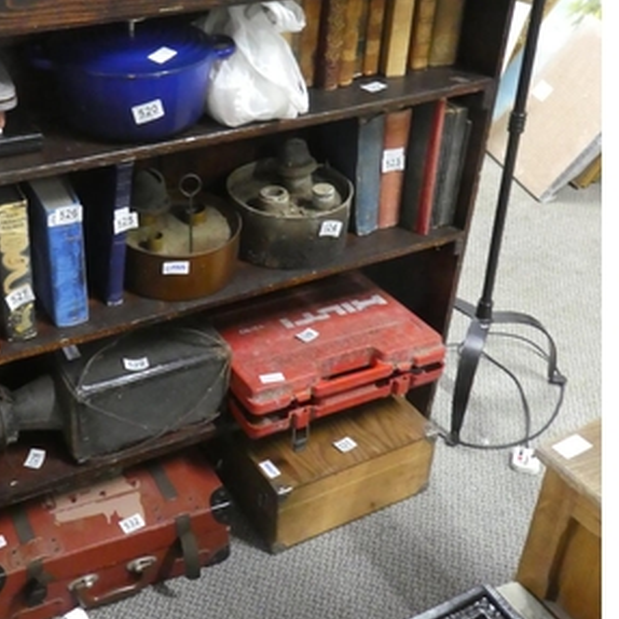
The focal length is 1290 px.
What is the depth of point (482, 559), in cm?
225.7
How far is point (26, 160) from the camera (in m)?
1.785
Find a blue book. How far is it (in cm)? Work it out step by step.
Location: (57, 251)
Edge pixels: (50, 180), (65, 326)
Apparent size = sqrt((65 - 50)^2 + (326 - 180)^2) = 147 px
True size: about 21.5 cm
Depth = focal length * true size / apparent size = 1290 * 21.5 / 147 = 188.7 cm
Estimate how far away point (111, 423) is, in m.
2.047
